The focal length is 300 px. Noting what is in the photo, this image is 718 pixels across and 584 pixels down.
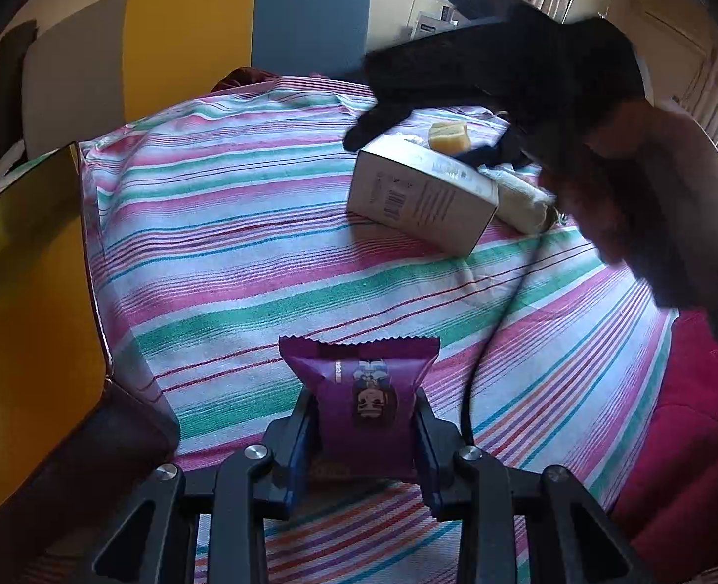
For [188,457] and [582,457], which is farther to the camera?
[582,457]

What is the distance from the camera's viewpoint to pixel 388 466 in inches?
3.69

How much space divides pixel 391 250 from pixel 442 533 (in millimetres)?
165

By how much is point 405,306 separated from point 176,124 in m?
0.332

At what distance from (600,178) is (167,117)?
16.66 inches

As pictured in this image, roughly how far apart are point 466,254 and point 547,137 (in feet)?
0.358

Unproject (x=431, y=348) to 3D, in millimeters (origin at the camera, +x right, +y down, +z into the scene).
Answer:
(26, 20, 105)

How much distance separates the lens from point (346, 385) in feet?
0.316

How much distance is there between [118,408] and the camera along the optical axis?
6.2 cm

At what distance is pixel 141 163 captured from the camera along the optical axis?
213mm

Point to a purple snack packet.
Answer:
(363, 393)

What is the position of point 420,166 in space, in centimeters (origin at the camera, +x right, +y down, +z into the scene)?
(4.0, -8.4, 18.7)

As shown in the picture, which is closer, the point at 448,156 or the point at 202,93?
the point at 448,156

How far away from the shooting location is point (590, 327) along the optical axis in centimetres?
19.5

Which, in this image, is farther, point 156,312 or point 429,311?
point 429,311

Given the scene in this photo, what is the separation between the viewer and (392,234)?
212 millimetres

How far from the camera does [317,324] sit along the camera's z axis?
5.94 inches

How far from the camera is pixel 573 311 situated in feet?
0.664

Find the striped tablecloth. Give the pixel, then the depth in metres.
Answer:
[231, 246], 0.174 metres
